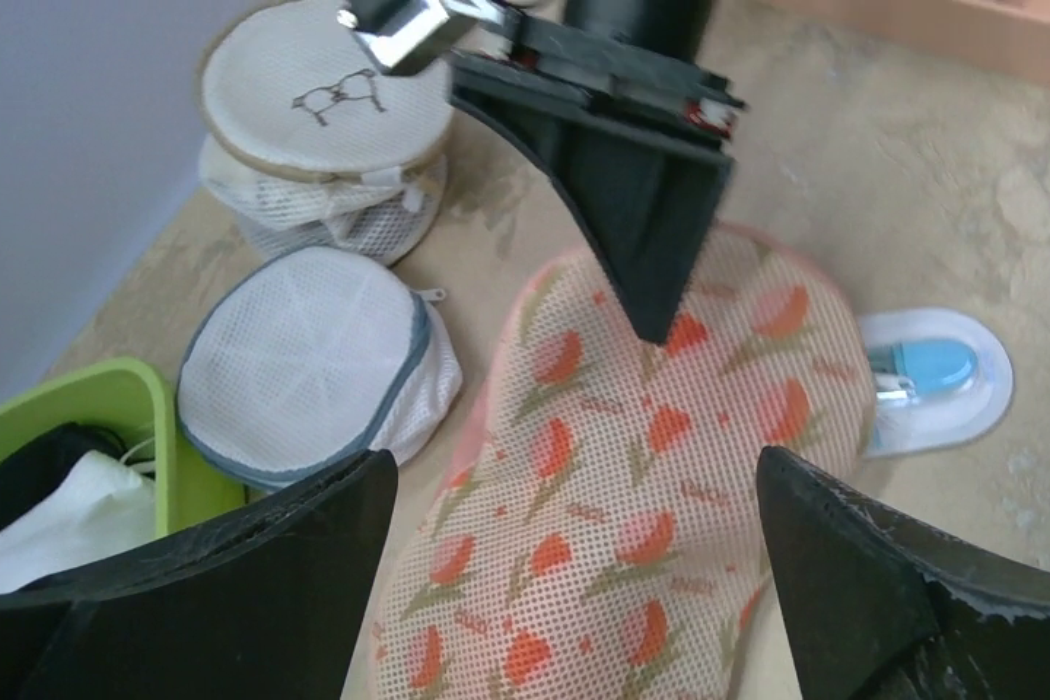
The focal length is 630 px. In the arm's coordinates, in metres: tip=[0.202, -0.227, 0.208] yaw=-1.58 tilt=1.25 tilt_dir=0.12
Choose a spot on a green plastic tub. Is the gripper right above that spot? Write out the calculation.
Green plastic tub: at (113, 394)
Spot straight below the gripper: (705, 529)
Error right in the picture ≈ -0.403 m
Error up in the picture ≈ 0.100 m
Picture right, in the arm's axes = (cos(yaw), sin(yaw)) = (cos(-1.58), sin(-1.58)) = (-0.009, -1.000)
Picture up, in the arm's axes = (-sin(yaw), cos(yaw)) = (1.000, -0.009)
Move = error right · picture right + error up · picture up = -0.403 · (-0.009, -1.000) + 0.100 · (1.000, -0.009) = (0.104, 0.402) m
New position = tip + move = (0.202, -0.227) + (0.104, 0.402) = (0.306, 0.175) m
Distance to move = √(0.104² + 0.402²) = 0.415 m
Lined up (within 0.02 m)? 0.415 ≥ 0.02, so no
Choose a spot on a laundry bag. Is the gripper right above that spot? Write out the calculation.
Laundry bag: at (324, 161)
Spot straight below the gripper: (705, 529)
Error right in the picture ≈ -0.204 m
Error up in the picture ≈ 0.212 m
Picture right, in the arm's axes = (cos(yaw), sin(yaw)) = (cos(-1.58), sin(-1.58)) = (-0.009, -1.000)
Picture up, in the arm's axes = (-sin(yaw), cos(yaw)) = (1.000, -0.009)
Move = error right · picture right + error up · picture up = -0.204 · (-0.009, -1.000) + 0.212 · (1.000, -0.009) = (0.214, 0.202) m
New position = tip + move = (0.202, -0.227) + (0.214, 0.202) = (0.416, -0.025) m
Distance to move = √(0.214² + 0.202²) = 0.294 m
Lined up (within 0.02 m)? 0.294 ≥ 0.02, so no
